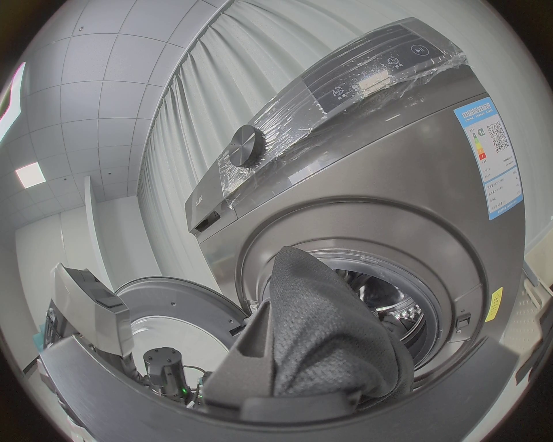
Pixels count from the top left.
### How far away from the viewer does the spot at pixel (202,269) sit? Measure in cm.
Approx. 148.6 centimeters

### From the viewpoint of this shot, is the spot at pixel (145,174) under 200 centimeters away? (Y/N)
N

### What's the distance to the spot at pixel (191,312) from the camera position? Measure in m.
Approx. 0.259 meters

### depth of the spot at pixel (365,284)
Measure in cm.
Approx. 45.9 centimeters

